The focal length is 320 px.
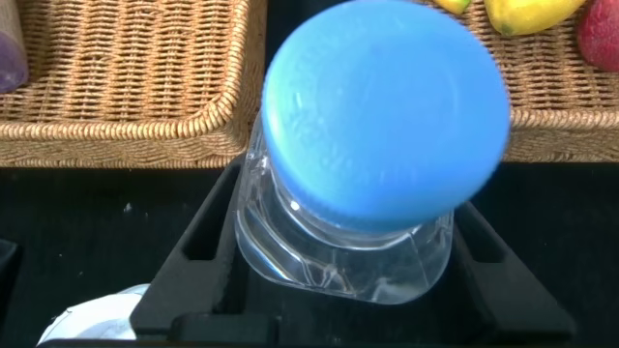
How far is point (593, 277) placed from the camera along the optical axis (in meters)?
0.187

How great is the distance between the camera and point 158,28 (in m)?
0.232

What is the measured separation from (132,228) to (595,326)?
29.0 cm

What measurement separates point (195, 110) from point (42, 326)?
0.168 m

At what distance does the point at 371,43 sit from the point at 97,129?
14.5cm

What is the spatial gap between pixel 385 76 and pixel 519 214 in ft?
0.616

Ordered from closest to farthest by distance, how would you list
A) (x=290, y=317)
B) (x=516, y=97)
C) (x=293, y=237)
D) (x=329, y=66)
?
1. (x=329, y=66)
2. (x=293, y=237)
3. (x=290, y=317)
4. (x=516, y=97)

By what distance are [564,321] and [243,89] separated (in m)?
0.149

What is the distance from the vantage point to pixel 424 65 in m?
0.061

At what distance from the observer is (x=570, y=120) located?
141 mm

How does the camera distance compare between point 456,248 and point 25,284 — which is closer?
point 456,248

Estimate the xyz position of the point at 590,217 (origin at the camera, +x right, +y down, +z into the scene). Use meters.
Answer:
(0.178, 0.026, 0.195)

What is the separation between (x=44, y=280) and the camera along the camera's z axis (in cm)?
20.2

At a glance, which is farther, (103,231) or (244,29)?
(103,231)

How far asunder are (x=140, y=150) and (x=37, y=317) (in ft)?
0.422

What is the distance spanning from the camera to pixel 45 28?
0.236 metres

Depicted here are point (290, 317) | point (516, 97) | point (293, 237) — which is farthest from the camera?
point (516, 97)

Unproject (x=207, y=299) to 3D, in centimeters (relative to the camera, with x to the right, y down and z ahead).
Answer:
(-2.5, 3.1, 7.9)

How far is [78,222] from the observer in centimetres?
21.0

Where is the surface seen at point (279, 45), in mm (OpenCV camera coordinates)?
(-21, -98, 233)

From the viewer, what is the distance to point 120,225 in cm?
20.8

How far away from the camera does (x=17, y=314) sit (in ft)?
0.650

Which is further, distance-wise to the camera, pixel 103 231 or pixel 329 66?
pixel 103 231
